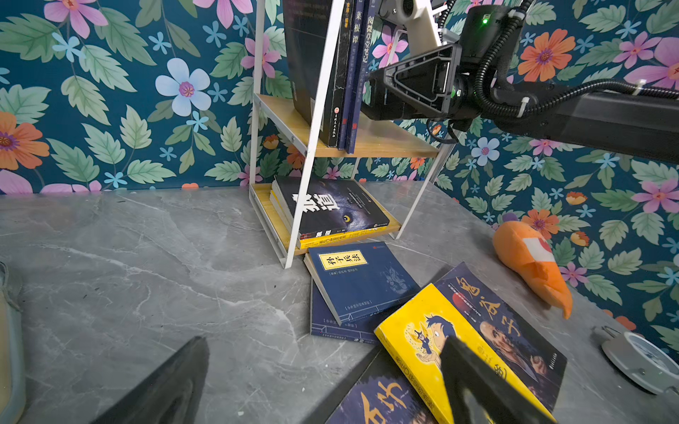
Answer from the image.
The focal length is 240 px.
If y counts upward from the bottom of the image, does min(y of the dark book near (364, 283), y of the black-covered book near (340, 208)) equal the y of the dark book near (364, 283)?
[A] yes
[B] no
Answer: A
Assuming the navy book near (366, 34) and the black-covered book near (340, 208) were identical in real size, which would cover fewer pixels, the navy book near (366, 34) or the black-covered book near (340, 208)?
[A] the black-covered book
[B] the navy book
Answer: A
